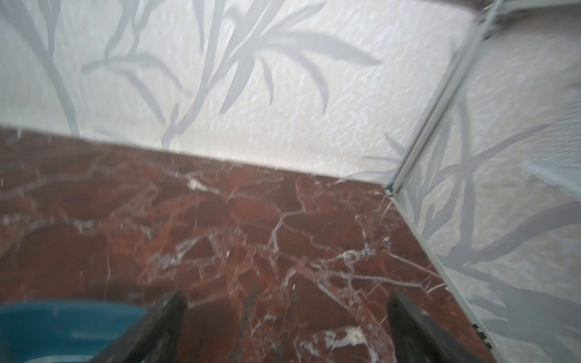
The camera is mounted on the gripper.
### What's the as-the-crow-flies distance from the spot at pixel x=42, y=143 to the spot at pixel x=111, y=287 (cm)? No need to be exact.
Around 39 cm.

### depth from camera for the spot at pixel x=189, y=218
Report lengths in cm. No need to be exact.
Around 33 cm.

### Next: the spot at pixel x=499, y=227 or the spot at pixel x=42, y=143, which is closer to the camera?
The spot at pixel x=499, y=227.

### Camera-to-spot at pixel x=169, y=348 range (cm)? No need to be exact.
Around 8 cm.

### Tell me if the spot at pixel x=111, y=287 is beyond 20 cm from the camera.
Yes.

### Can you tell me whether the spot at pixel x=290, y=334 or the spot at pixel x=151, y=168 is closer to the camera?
The spot at pixel x=290, y=334.

